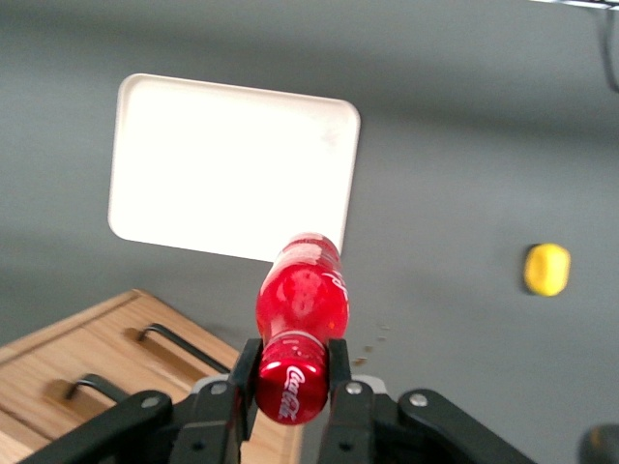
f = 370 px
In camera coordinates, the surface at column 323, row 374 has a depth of 128 millimeters.
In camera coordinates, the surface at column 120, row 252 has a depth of 621 millimeters.
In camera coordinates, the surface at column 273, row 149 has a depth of 592 millimeters.
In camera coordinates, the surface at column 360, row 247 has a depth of 605 millimeters.
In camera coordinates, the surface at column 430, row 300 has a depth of 611 millimeters.
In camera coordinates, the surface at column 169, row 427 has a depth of 84 millimeters.
